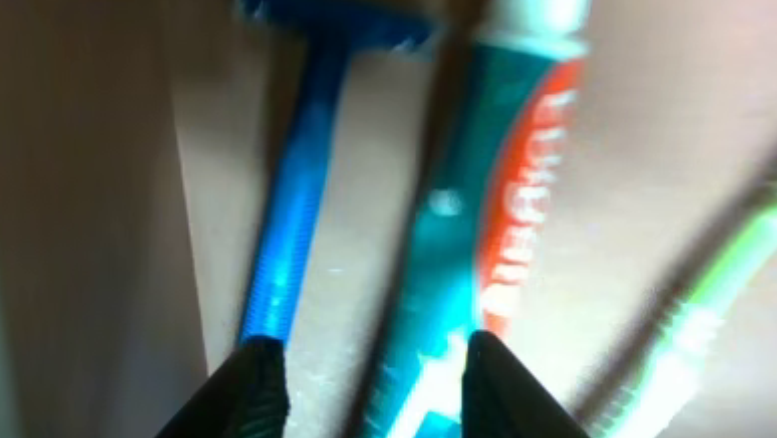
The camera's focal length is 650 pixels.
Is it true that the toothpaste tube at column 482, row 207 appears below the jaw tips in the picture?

no

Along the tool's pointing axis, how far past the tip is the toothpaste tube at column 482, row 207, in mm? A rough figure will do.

42 mm

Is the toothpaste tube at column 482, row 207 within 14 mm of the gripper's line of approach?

no

